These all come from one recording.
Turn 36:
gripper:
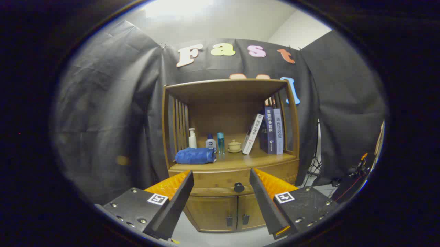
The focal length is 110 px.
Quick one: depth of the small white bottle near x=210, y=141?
It's 68.4 cm away.

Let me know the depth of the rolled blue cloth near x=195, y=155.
About 45.3 cm from the camera.

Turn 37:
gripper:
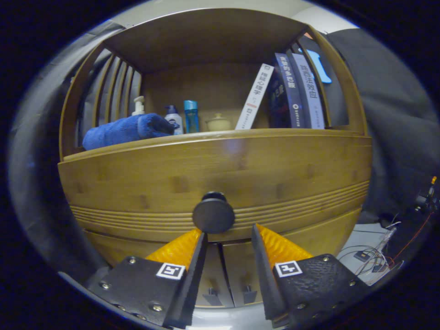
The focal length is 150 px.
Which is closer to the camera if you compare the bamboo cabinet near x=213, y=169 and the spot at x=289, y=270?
The nearer one is the spot at x=289, y=270.

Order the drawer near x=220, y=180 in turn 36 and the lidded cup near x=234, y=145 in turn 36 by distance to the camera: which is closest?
Going with the drawer.

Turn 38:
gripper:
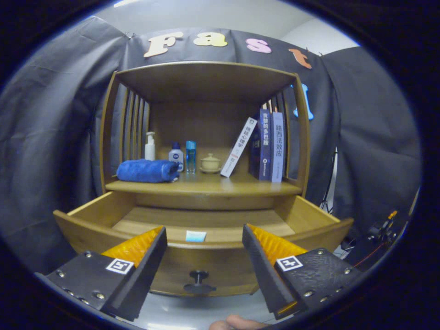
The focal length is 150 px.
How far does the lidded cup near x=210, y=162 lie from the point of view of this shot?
Close to 58.1 cm.

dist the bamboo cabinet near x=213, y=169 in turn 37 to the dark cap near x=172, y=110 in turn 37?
They're about 37.9 cm apart.

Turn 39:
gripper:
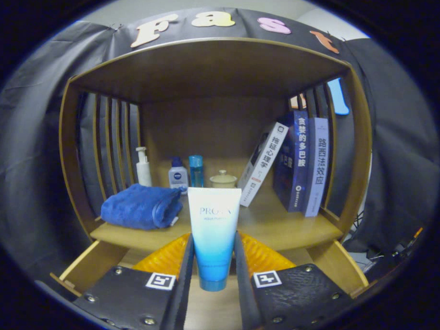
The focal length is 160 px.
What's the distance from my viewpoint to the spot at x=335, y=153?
Looks like 28.4 cm.

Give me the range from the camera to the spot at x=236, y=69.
Maybe 28.2 cm.

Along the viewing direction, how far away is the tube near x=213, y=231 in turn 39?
About 11.0 cm from the camera.

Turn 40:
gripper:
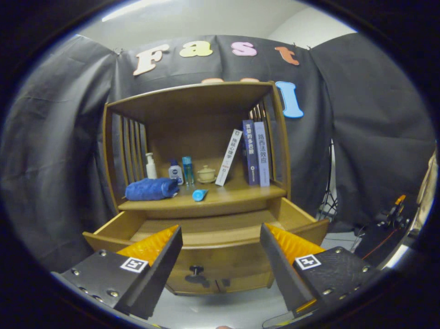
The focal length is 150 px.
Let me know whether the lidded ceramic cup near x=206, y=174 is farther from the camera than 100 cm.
No.

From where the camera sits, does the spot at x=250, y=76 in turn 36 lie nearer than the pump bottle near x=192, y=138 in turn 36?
No.

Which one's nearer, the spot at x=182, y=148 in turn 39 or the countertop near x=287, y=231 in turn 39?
The countertop near x=287, y=231 in turn 39 is the nearer one.

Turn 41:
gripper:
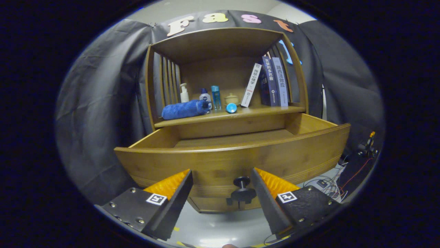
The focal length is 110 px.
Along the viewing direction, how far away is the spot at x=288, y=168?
It's roughly 15.3 cm from the lens.

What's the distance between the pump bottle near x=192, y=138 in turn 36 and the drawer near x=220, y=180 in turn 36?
Roughly 35.4 cm in a straight line.

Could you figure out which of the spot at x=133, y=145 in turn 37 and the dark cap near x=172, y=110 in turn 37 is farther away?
The dark cap near x=172, y=110 in turn 37.

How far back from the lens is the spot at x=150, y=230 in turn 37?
About 15.8 cm from the camera.

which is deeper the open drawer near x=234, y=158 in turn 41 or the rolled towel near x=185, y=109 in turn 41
Looks like the rolled towel.

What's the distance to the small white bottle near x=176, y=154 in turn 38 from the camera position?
60.3 cm, roughly.

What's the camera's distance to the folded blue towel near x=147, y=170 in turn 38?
About 37.2 cm from the camera.

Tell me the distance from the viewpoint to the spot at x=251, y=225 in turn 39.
About 30.7 cm.

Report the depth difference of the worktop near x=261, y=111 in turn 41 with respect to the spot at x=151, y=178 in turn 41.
About 18.3 cm further away.

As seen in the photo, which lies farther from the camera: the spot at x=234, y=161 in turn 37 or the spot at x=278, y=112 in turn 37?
That's the spot at x=278, y=112 in turn 37.

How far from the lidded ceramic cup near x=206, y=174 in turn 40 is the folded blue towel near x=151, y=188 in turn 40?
Around 26.1 cm.

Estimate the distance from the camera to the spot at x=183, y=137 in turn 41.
Close to 49.2 cm.

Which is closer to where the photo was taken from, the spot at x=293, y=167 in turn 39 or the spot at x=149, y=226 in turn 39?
The spot at x=149, y=226 in turn 39 is nearer the lens.

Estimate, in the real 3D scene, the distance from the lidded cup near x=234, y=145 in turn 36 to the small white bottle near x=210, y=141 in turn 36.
Roughly 15.1 cm.

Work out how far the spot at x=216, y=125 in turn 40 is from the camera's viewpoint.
75.0 cm.

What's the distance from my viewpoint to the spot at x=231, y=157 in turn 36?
Approximately 54.5 cm.

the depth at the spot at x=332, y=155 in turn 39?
About 28.3 cm.

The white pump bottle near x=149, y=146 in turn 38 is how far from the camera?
Maybe 55.1 cm.

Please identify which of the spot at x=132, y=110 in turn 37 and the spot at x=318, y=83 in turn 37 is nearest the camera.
Pretty sure it's the spot at x=318, y=83 in turn 37.

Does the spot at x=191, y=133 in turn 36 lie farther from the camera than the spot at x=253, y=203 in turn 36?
Yes.

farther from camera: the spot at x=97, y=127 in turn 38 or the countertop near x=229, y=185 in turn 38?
The more distant is the spot at x=97, y=127 in turn 38.

